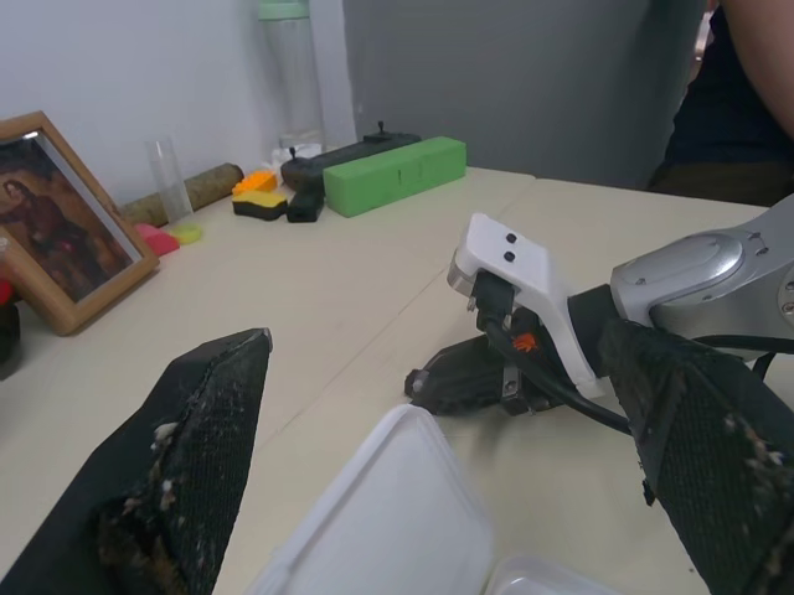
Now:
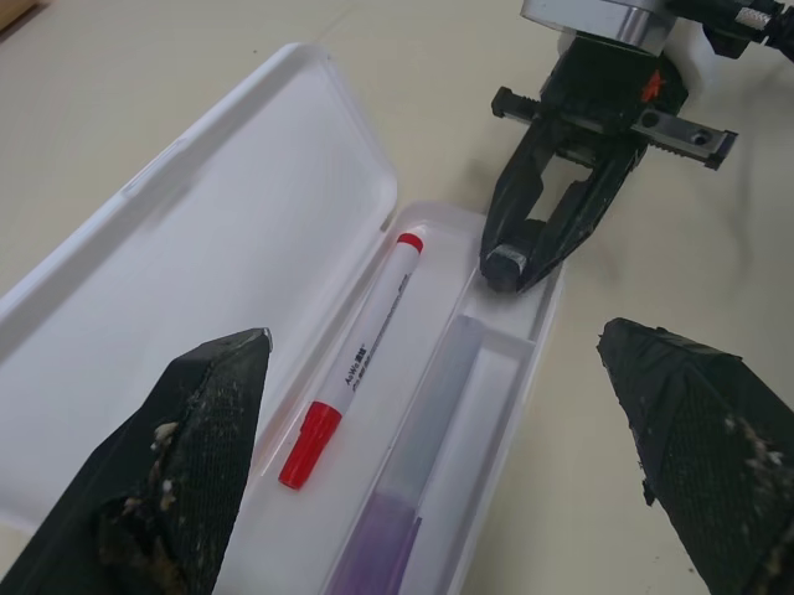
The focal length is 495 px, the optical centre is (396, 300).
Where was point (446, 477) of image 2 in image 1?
out of view
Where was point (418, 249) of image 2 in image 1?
out of view
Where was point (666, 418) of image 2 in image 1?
on the gripper
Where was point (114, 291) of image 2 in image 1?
out of view
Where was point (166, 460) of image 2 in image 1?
on the gripper
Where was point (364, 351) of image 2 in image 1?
out of view
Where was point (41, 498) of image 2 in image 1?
out of view
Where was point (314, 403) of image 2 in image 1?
out of view
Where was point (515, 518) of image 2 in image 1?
out of view
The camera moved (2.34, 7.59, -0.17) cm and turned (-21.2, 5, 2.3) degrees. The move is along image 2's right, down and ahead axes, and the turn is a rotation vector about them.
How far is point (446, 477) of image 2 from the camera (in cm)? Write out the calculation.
Match in image 1: out of view, so can't triangulate
Estimated depth ≈ 18.4 cm
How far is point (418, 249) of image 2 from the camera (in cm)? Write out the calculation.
Match in image 1: out of view, so can't triangulate
Estimated depth ≈ 23.6 cm
